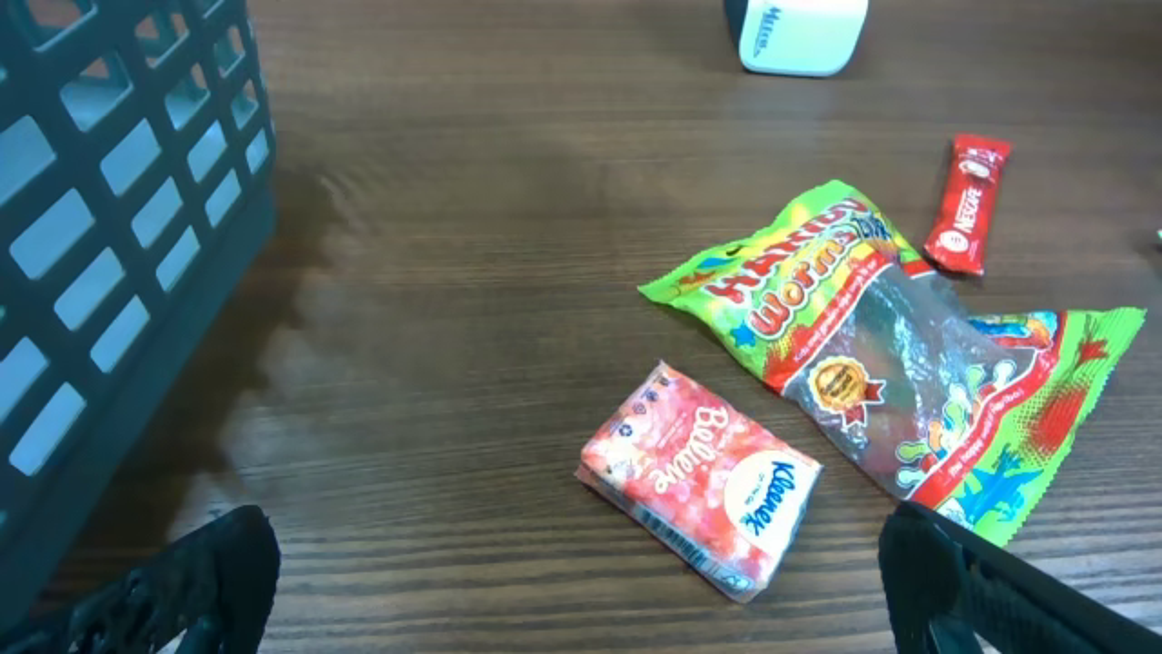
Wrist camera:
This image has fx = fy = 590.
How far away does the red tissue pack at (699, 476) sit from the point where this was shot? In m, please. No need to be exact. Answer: 0.20 m.
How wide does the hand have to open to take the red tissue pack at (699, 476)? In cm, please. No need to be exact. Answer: 7 cm.
